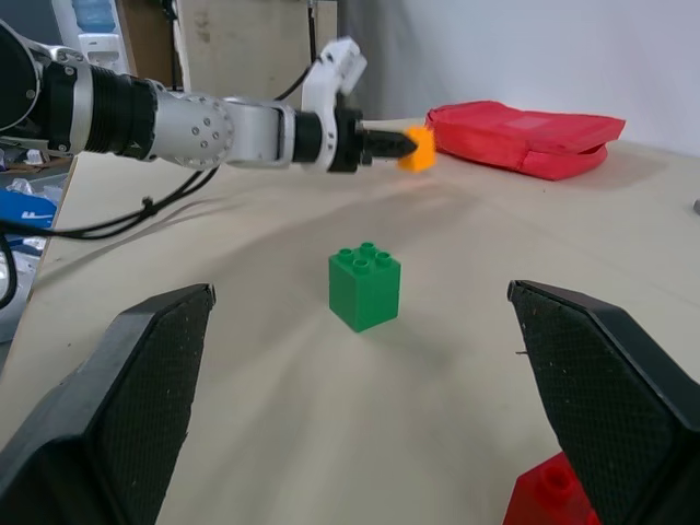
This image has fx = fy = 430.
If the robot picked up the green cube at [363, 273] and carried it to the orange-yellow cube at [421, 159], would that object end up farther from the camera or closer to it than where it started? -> farther
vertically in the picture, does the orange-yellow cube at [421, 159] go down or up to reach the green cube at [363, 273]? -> down
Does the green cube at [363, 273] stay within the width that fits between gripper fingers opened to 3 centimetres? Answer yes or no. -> No.
